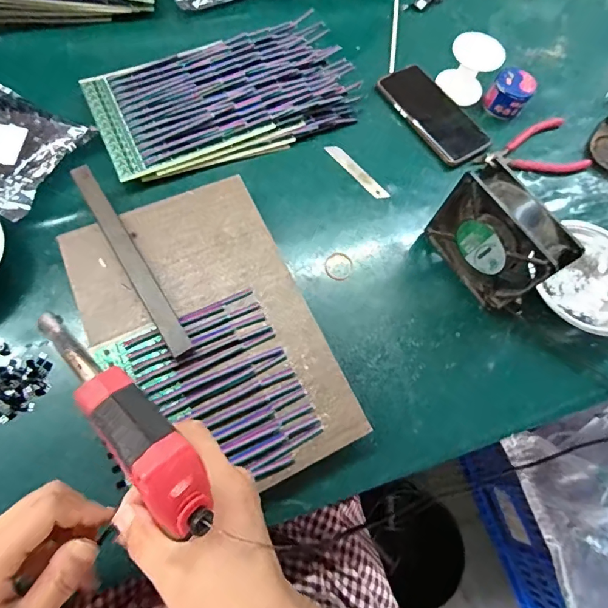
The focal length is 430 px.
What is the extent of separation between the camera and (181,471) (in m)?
0.21

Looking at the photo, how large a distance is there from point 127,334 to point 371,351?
0.790 ft

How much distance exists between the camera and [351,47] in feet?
2.00

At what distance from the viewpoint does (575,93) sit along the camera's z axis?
24.72 inches

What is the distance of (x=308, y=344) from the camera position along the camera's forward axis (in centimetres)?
42.1

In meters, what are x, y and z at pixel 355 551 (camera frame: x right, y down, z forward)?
(0.056, 0.277, 0.536)

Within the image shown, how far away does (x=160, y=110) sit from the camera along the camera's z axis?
0.51 meters

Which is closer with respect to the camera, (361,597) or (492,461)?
(361,597)

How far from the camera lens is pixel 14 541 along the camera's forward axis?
0.801 feet

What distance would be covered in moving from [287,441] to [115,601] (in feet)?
0.76

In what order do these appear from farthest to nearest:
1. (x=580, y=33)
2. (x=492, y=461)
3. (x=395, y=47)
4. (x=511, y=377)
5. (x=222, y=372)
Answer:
(x=492, y=461) → (x=580, y=33) → (x=395, y=47) → (x=511, y=377) → (x=222, y=372)

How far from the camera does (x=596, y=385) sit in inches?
18.85

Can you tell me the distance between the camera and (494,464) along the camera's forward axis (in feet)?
3.63

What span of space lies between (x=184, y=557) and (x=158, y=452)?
2.81 inches

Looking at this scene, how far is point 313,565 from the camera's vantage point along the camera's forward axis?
1.656ft

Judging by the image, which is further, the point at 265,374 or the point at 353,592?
the point at 353,592

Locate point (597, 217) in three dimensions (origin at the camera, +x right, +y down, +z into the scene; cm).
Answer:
(37.2, -11.4, 55.9)

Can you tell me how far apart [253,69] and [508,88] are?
340 mm

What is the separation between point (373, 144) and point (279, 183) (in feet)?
0.47

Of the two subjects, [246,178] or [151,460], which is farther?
[246,178]

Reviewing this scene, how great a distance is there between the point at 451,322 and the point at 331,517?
0.863ft

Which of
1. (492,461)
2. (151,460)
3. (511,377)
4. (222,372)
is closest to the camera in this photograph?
(151,460)

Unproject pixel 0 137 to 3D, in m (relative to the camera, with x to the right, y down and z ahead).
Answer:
(-0.345, -0.189, 0.459)
